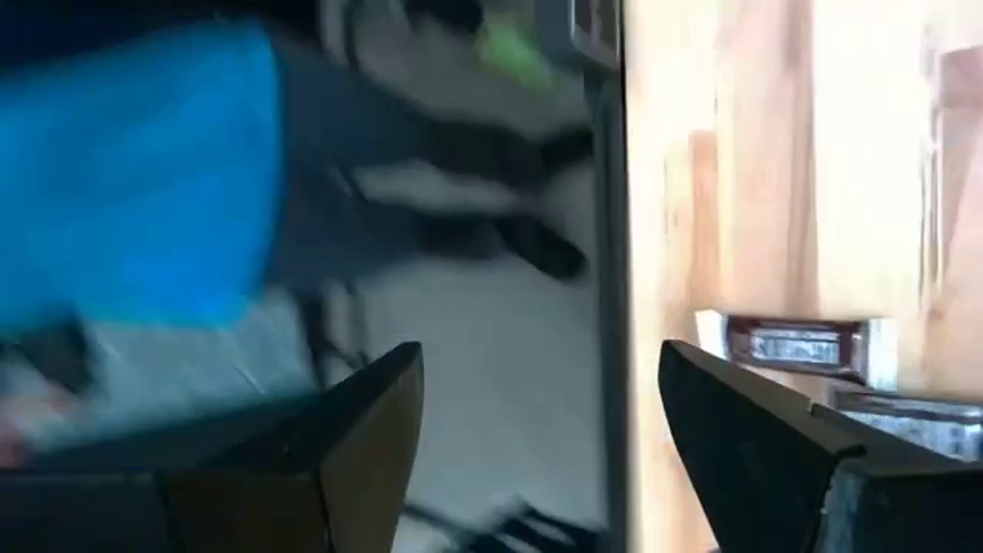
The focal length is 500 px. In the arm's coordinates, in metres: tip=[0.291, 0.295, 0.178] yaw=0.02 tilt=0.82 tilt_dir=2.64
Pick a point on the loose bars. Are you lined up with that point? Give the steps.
Loose bars: at (799, 344)
Spot straight below the gripper: (771, 320)
Gap right in the image ≈ 0.012 m
Gap up in the image ≈ -0.011 m
Image right, in the arm's axes = (cos(yaw), sin(yaw)) = (cos(0.02), sin(0.02)) = (1.000, 0.020)
Image up, in the arm's axes = (-sin(yaw), cos(yaw)) = (-0.020, 1.000)
Move = gap right * image right + gap up * image up = 0.012 * (1.000, 0.020) + (-0.011) * (-0.020, 1.000) = (0.012, -0.011) m
Goal = tip + move = (0.291, 0.295) + (0.012, -0.011) = (0.303, 0.284) m
Length of the move = sqrt(0.012^2 + (-0.011)^2) = 0.016 m
Lined up (within 0.02 m)? 0.016 < 0.02, so yes
